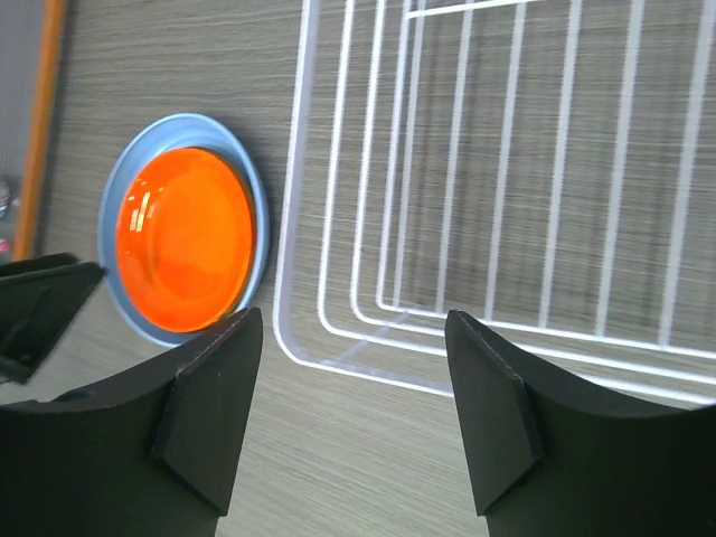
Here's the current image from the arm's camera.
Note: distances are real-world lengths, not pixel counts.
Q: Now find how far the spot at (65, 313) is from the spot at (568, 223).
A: Around 12.8 inches.
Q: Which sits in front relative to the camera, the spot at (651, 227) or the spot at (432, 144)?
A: The spot at (651, 227).
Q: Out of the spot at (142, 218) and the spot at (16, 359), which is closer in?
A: The spot at (16, 359).
